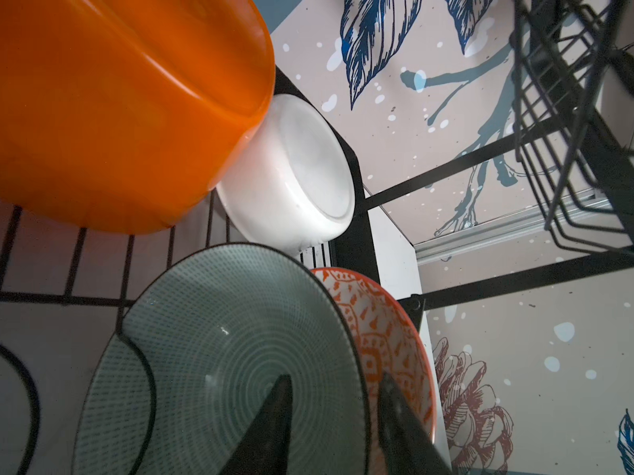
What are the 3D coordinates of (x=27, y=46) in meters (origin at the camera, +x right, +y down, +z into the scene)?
(-0.071, -0.044, 0.071)

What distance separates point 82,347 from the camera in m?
0.110

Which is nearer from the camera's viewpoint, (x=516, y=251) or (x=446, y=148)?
(x=446, y=148)

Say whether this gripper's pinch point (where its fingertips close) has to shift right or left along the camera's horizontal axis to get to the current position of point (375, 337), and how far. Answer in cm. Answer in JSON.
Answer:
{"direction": "right", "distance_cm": 2.5}

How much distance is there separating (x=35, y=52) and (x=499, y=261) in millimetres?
717

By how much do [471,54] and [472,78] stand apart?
33 mm

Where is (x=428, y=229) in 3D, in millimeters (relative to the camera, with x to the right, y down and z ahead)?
(279, -18, 646)

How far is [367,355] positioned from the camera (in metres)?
0.137

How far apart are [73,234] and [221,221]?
0.241ft

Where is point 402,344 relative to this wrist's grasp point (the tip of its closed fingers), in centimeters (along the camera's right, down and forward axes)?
(3.6, 0.0, 3.4)

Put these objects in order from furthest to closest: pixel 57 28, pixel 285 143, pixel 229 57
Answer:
pixel 285 143 → pixel 229 57 → pixel 57 28

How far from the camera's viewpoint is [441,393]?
1.826 ft

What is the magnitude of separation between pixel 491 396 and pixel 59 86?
673mm

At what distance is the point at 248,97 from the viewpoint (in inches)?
4.08

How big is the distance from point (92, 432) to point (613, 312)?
687mm

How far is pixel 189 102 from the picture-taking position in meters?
0.086

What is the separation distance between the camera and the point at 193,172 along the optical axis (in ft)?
0.367

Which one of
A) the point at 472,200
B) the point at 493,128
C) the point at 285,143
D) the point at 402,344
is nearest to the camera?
the point at 402,344

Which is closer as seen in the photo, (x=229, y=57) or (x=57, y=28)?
(x=57, y=28)

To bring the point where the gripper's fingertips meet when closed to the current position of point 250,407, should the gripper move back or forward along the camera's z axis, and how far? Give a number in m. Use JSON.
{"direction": "forward", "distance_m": 0.032}

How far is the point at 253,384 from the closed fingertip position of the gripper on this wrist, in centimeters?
5.0

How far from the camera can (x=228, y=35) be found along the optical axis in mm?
104

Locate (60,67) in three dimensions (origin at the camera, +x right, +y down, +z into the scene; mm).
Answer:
(-66, -41, 74)

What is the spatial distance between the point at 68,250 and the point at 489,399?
0.648 m

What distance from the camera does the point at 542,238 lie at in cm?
54.8

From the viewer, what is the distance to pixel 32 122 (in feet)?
0.277
